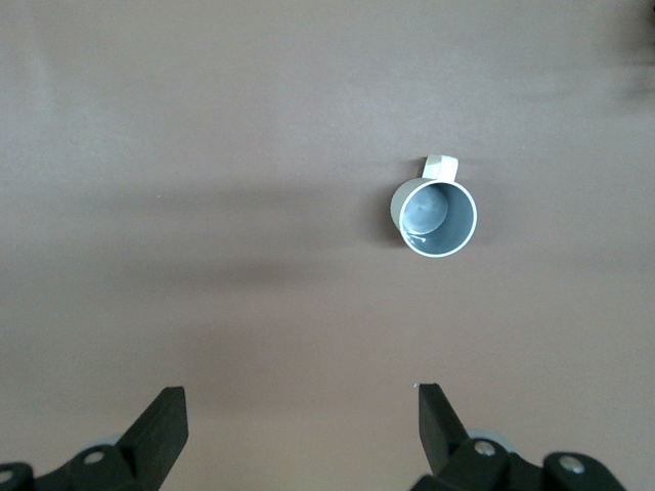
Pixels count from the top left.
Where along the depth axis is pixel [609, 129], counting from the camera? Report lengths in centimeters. Close to 47.2 cm.
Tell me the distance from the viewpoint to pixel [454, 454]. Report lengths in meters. I'd estimate 0.105 m.
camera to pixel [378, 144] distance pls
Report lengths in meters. Looks like 0.483 m.
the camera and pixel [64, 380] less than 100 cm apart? yes
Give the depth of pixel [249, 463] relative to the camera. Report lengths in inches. Looks like 23.6 in.
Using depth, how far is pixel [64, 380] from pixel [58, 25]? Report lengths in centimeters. Best guess: 47.1 cm.
